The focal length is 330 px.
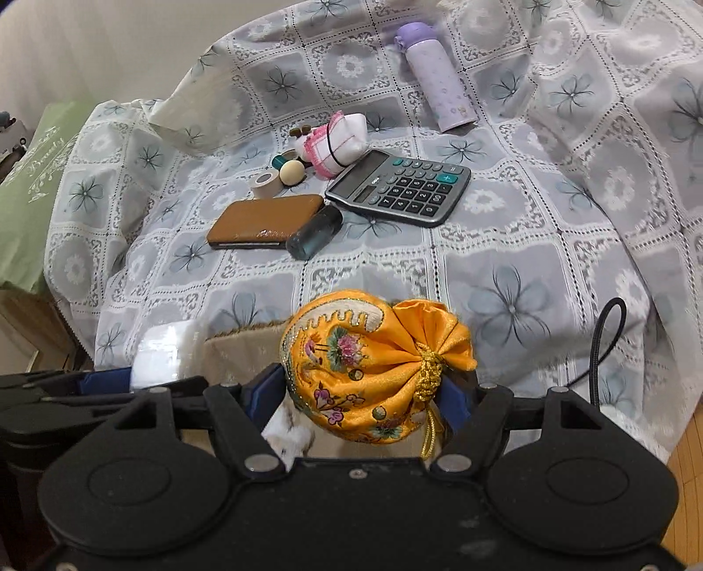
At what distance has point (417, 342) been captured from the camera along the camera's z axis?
12.5cm

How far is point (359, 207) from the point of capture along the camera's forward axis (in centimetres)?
35.5

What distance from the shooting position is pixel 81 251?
38.3 centimetres

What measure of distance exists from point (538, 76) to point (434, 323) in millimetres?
412

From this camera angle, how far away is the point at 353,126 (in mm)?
385

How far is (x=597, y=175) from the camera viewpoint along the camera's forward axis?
0.263 meters

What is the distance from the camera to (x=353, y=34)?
1.372 ft

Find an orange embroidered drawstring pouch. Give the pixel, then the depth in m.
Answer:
(374, 365), 0.119 m

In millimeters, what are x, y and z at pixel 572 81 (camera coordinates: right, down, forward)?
(252, -249, 269)

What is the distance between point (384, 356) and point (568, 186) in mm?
321

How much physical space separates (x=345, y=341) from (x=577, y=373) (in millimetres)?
238

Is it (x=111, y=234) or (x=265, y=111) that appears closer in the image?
(x=111, y=234)

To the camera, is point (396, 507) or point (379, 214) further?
point (379, 214)

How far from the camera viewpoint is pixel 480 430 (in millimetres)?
67

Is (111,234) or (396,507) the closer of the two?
(396,507)

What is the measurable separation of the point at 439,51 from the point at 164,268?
511mm

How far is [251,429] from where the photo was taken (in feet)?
0.225

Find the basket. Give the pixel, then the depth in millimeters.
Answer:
[242, 352], 305 millimeters

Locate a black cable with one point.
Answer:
(595, 359)

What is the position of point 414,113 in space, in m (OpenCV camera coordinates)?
(0.088, -0.291, 0.476)
